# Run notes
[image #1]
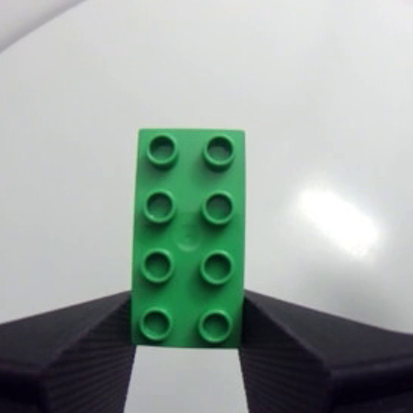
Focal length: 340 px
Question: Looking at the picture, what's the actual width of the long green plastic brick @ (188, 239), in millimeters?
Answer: 31 millimeters

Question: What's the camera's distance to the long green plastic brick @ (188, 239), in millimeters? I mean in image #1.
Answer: 94 millimeters

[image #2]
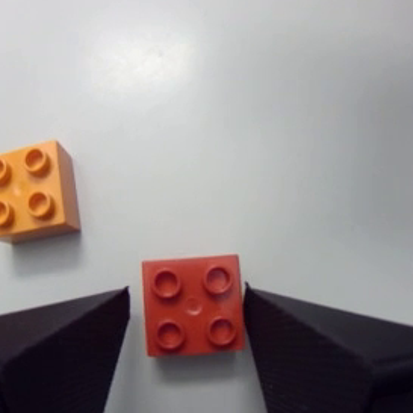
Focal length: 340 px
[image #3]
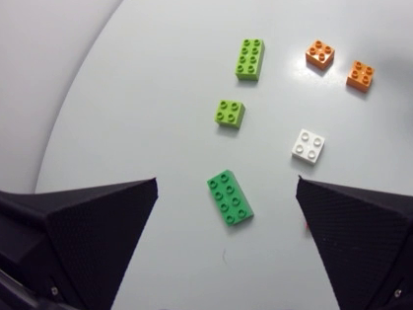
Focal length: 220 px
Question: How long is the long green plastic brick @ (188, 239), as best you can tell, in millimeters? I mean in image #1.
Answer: 62 millimeters

